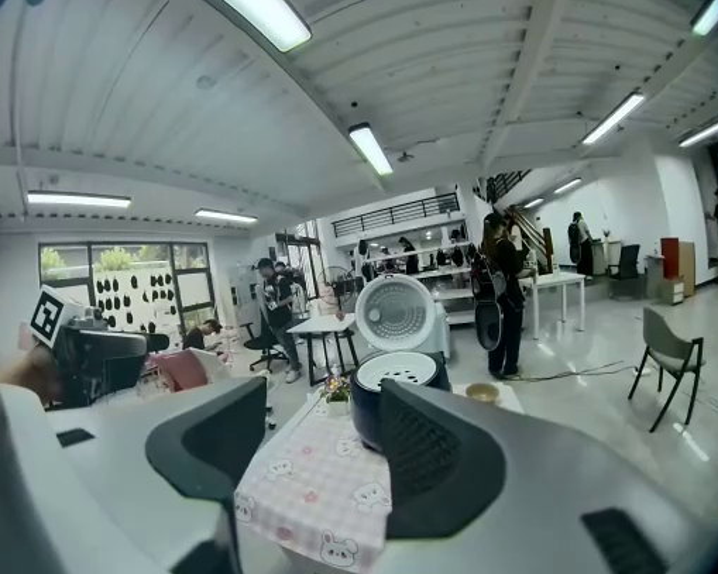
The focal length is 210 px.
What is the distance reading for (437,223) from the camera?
3673mm

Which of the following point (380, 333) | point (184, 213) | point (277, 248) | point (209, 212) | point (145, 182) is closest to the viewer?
point (380, 333)

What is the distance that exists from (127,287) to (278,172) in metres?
3.513

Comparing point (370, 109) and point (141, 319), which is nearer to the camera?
point (370, 109)

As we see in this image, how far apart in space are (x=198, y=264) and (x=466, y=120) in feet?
18.488

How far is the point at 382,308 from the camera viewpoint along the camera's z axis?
74.8 cm

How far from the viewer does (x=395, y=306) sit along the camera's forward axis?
739 millimetres

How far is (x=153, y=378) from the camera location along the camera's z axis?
2.455 m

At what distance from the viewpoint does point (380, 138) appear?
2.431m

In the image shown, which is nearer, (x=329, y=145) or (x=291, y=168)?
(x=329, y=145)

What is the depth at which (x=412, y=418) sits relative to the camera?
74 millimetres

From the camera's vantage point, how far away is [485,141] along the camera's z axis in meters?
2.728

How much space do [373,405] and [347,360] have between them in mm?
2365

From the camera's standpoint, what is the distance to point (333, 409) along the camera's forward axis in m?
0.722

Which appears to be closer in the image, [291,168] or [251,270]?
[291,168]

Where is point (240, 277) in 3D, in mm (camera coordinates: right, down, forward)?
(-2822, -223, 4591)

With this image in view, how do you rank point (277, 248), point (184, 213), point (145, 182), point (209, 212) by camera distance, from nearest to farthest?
1. point (145, 182)
2. point (209, 212)
3. point (184, 213)
4. point (277, 248)

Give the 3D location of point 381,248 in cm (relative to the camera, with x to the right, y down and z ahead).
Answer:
(44.2, -73.2, 409.0)

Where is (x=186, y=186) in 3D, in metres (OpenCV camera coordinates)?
(-2.207, -1.315, 2.057)

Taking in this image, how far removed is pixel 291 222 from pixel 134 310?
3.717 m

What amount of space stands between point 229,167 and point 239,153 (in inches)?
13.65

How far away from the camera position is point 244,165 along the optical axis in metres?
2.287

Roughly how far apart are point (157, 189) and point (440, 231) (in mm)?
4608
